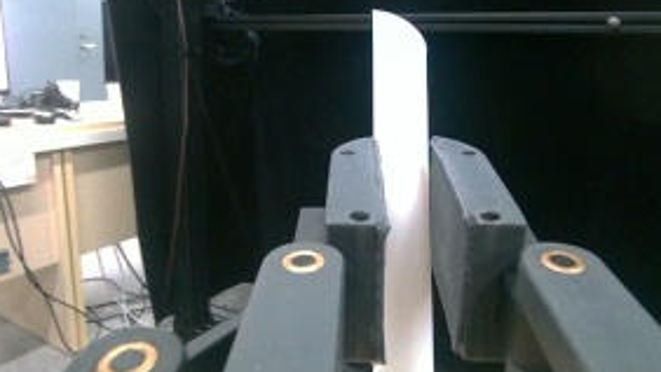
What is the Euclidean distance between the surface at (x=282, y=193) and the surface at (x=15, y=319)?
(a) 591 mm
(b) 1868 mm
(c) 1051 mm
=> c
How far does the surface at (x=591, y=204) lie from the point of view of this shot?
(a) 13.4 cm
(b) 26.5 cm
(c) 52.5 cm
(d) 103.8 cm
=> d
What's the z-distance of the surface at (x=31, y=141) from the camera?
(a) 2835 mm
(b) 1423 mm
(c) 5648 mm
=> b
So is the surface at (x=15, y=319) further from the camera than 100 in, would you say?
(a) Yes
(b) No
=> b
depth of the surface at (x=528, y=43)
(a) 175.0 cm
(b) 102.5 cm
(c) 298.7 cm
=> b
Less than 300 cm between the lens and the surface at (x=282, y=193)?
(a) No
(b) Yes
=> b
